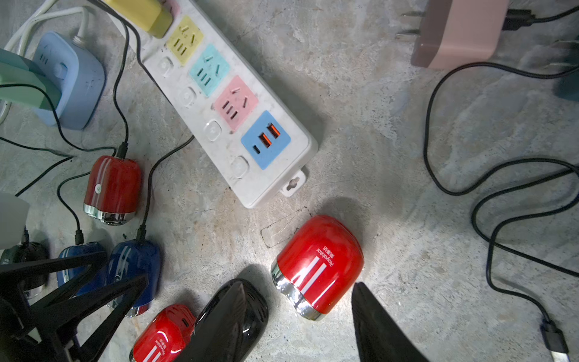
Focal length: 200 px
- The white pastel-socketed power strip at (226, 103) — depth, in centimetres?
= 18.0
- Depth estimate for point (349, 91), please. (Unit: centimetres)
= 17.9
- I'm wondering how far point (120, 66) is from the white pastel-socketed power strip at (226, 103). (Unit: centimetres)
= 18.9
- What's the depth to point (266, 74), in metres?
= 0.203
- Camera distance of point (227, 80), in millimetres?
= 181
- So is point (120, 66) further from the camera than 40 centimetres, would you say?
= nope
